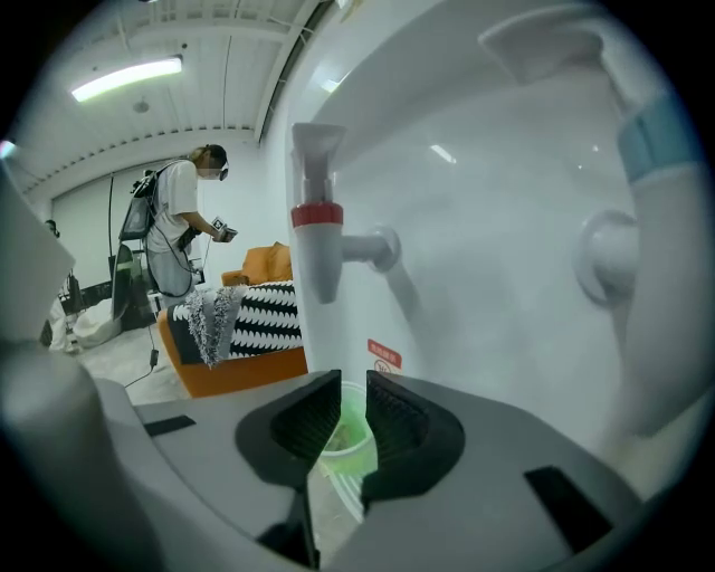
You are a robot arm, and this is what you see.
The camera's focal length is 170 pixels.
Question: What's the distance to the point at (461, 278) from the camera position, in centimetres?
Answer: 7 cm or so.

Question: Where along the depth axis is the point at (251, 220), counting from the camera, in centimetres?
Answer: It's about 219 cm away.

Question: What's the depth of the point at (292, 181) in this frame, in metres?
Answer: Close to 0.13 m.

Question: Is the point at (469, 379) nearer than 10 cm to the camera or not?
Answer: Yes

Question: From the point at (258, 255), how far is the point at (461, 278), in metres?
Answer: It's about 2.05 m.

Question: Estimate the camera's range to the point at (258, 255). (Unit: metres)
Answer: The camera is 1.72 m from the point at (258, 255).

